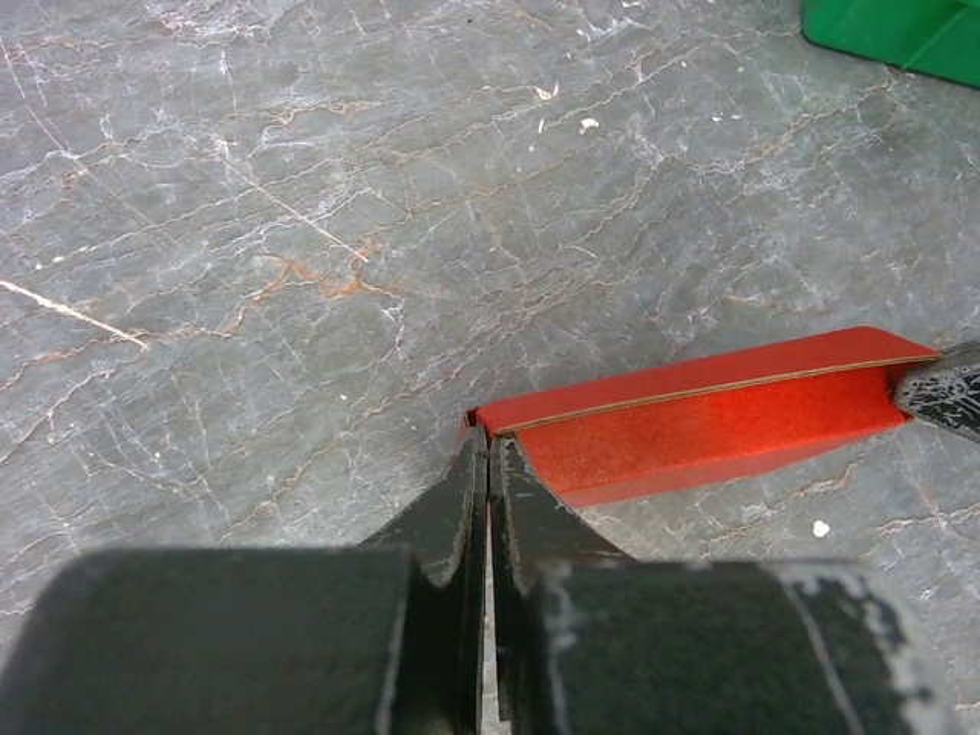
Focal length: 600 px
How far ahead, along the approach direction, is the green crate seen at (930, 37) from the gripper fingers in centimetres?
Moving straight along its axis, the tool tip reaches the level of the green crate after 22.1cm.
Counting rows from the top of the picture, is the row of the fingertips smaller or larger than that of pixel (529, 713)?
The row number is smaller for the fingertips.
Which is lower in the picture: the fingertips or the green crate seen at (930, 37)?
In the picture, the fingertips appear lower than the green crate seen at (930, 37).
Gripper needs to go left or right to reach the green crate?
To line up with the green crate, the gripper must shift right.
